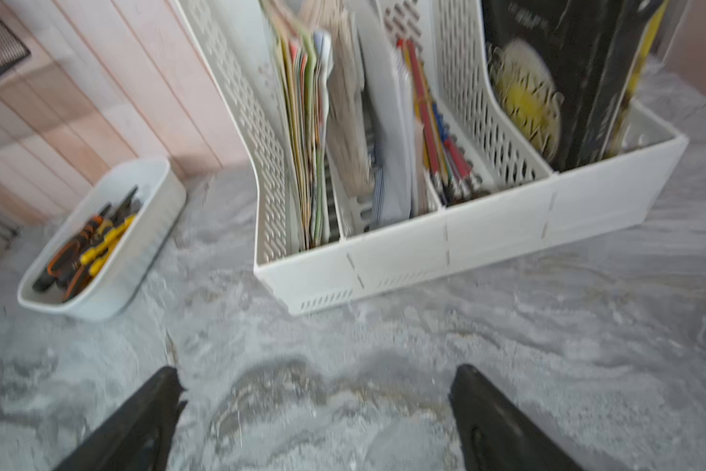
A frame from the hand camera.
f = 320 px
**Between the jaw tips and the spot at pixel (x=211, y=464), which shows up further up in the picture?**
the jaw tips

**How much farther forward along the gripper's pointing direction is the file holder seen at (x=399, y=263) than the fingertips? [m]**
0.169

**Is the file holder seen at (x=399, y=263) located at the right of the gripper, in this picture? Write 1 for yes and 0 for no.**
1

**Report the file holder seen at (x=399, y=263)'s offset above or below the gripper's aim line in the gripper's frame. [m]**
down: 0.083

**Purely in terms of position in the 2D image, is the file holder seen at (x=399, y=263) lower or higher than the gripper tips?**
higher

